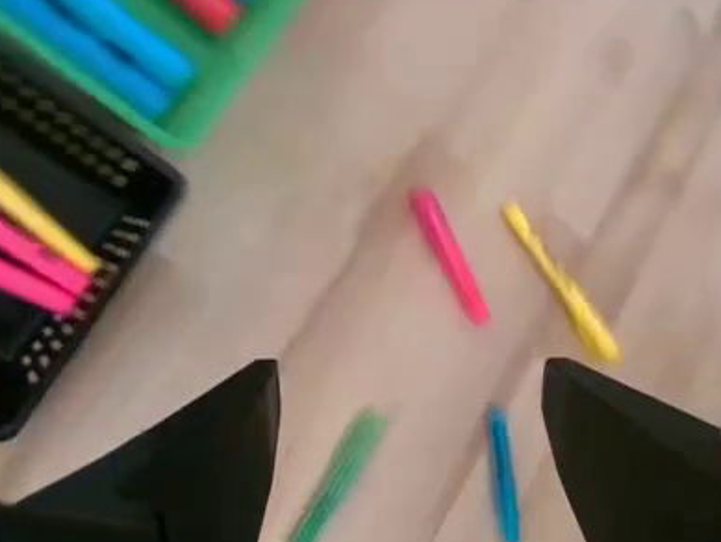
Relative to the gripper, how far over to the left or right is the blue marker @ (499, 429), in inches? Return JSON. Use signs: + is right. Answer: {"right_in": 3}
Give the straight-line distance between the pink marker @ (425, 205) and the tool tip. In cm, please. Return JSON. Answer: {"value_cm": 22}
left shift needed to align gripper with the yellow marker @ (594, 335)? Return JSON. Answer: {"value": false}
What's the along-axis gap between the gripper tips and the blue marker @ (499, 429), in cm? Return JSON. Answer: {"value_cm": 21}
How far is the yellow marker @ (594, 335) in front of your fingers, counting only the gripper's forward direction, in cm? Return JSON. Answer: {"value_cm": 25}
